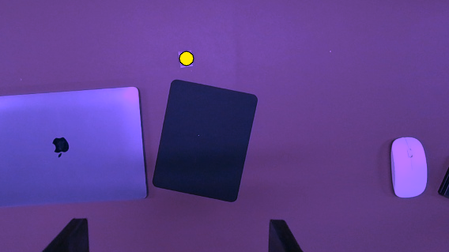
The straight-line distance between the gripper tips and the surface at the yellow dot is 42.9 cm.
